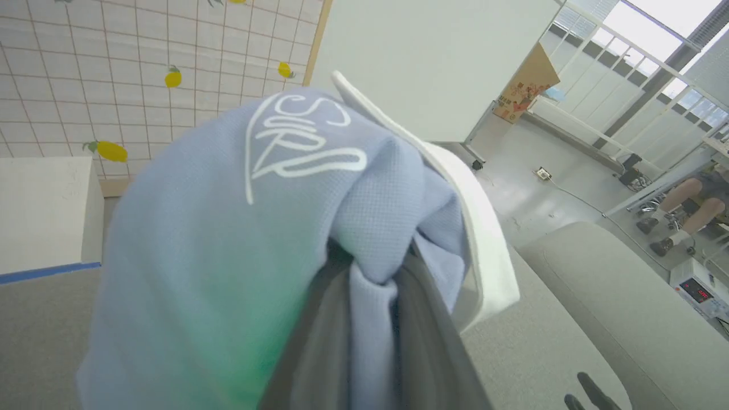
1. Which one's further back, pixel (502,117) or pixel (641,390)? Answer in a sentence.
Depth comparison of pixel (502,117) and pixel (641,390): the farther is pixel (502,117).
2. Depth of pixel (527,122) from the viewer? Use feet. Answer in a sentence.
The camera is separated from pixel (527,122) by 10.8 feet.
3. Depth estimate for pixel (614,166), please. Use feet. Answer in a sentence.
In this image, the depth of pixel (614,166) is roughly 11.7 feet.
